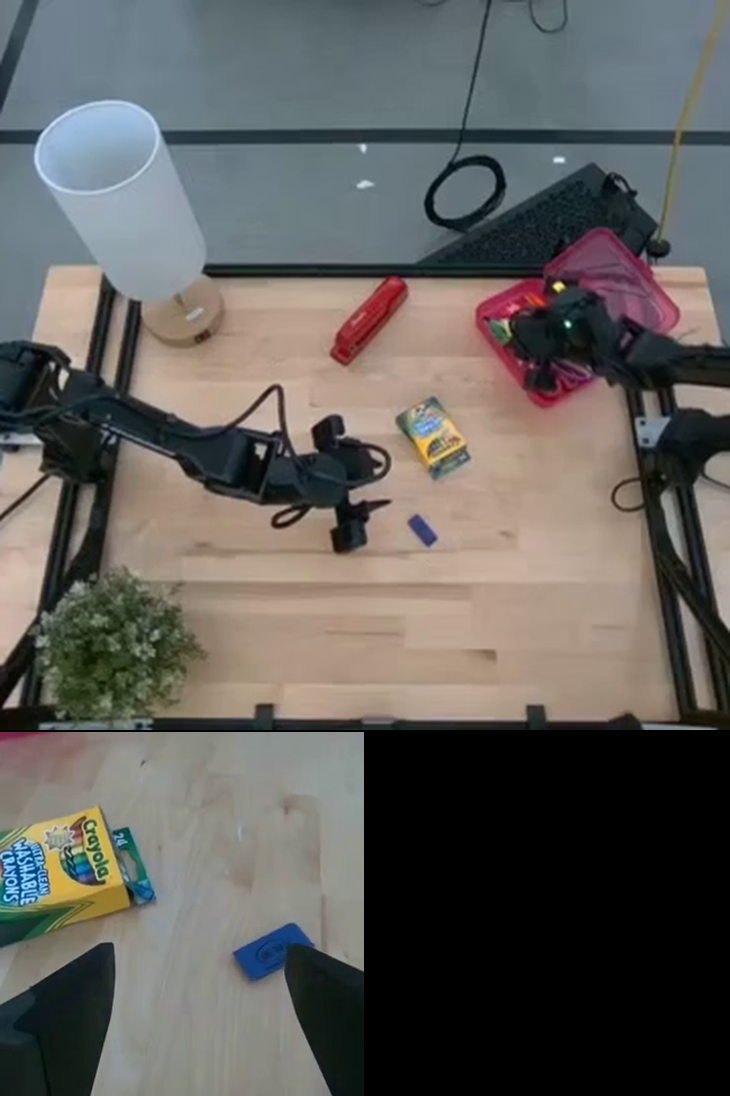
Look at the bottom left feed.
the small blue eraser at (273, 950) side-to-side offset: right: 2 in
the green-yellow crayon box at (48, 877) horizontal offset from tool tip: left: 3 in
